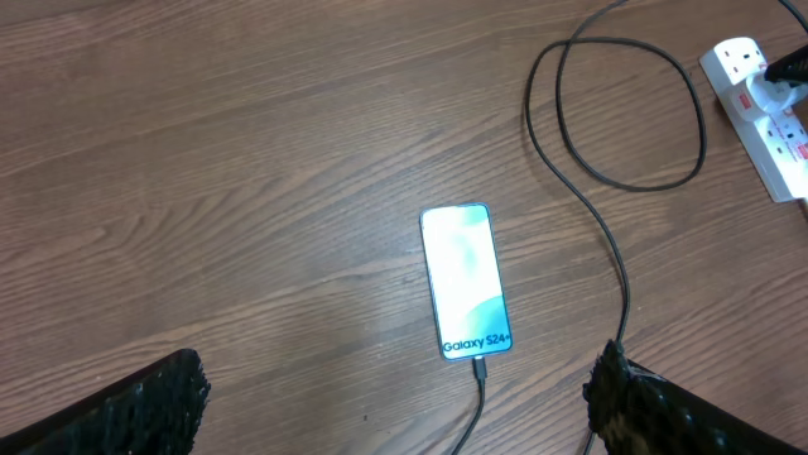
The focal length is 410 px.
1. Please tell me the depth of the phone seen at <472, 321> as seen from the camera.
about 42.7 cm
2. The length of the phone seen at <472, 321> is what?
about 15.9 cm
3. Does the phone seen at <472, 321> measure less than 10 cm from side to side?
yes
